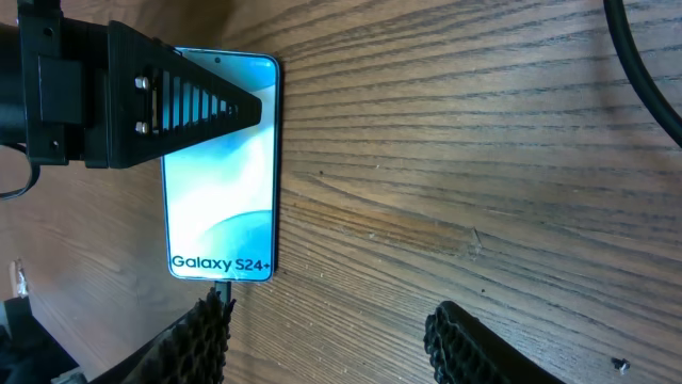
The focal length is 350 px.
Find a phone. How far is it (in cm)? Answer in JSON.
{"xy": [221, 174], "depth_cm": 23.4}
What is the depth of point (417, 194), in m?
0.186
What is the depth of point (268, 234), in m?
0.243
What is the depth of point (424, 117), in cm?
17.6
